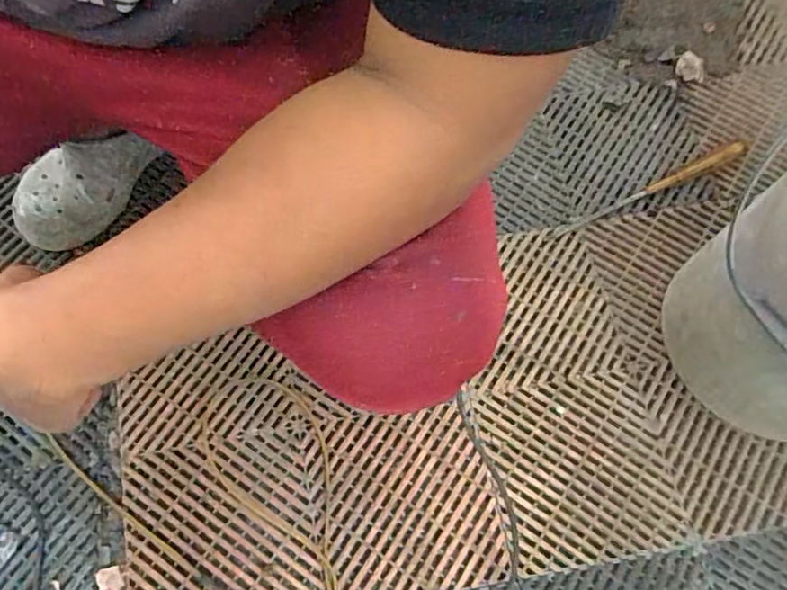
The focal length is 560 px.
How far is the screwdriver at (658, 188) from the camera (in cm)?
73.8
